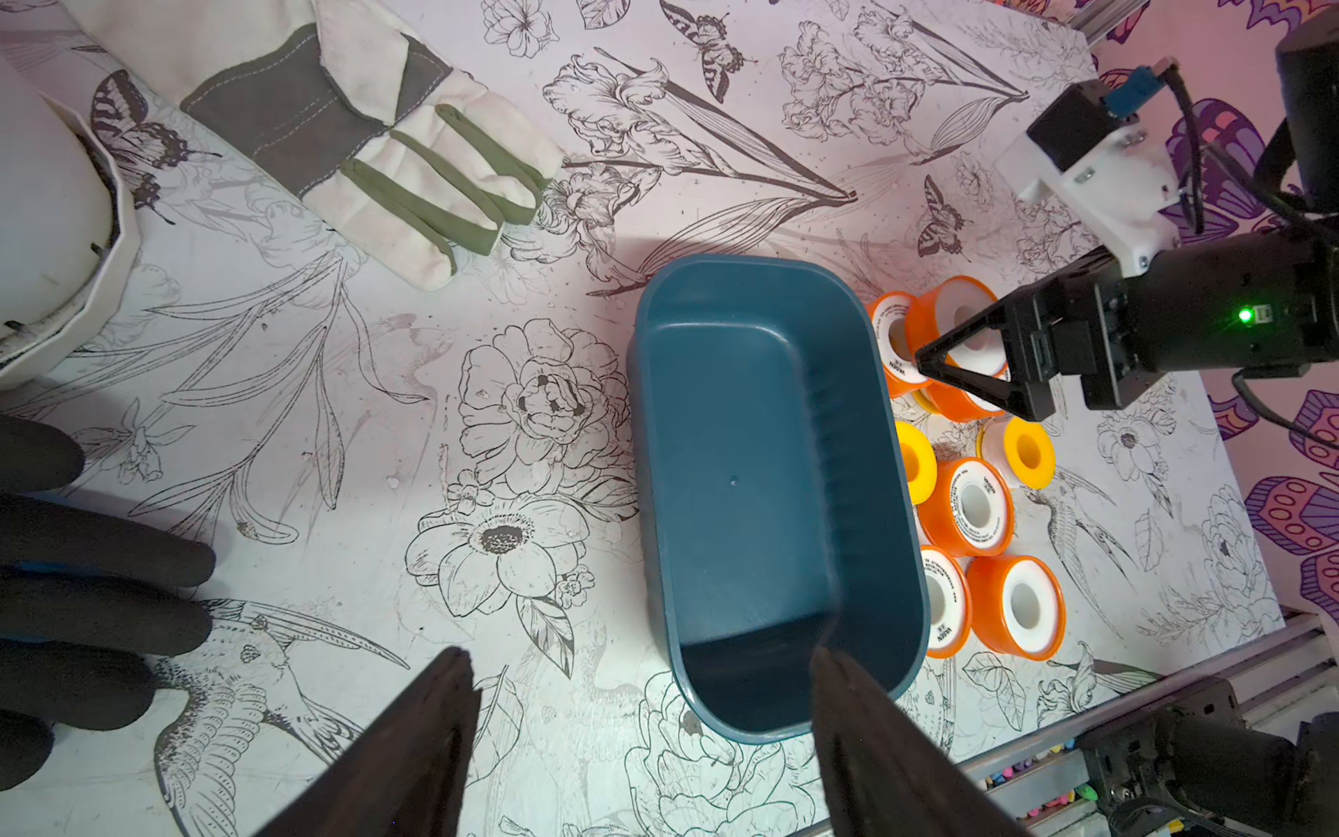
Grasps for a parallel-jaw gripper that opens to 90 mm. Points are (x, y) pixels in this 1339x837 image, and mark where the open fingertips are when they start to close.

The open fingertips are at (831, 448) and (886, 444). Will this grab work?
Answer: Yes

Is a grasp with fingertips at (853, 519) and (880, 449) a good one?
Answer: No

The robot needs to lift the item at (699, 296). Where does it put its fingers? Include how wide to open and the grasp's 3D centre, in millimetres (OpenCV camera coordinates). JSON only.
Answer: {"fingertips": [[610, 474], [669, 479]], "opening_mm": 36, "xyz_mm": [-5, 36, 276]}

